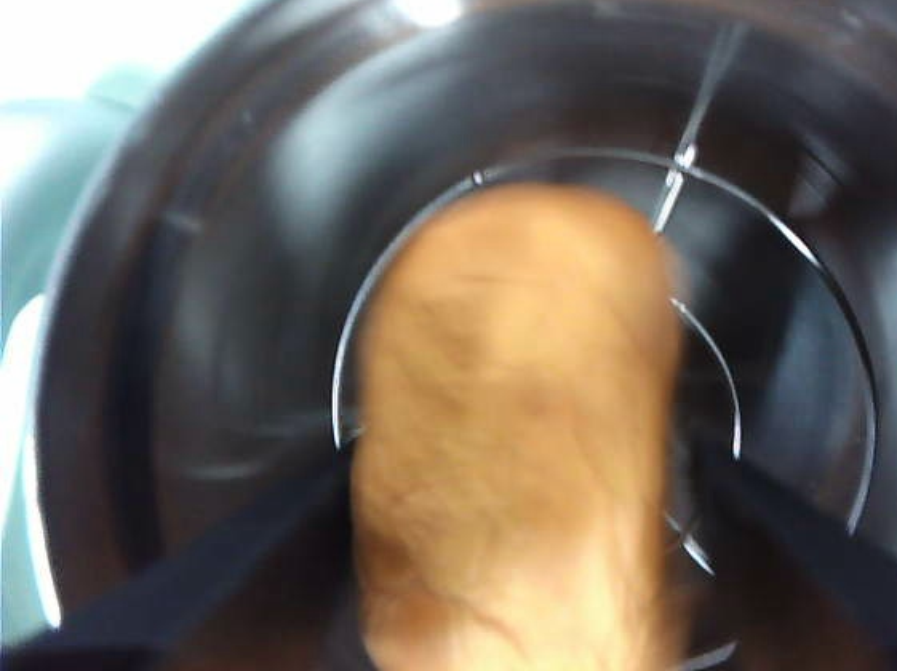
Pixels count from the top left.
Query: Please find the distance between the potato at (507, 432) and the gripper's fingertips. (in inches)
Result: 1.3 in
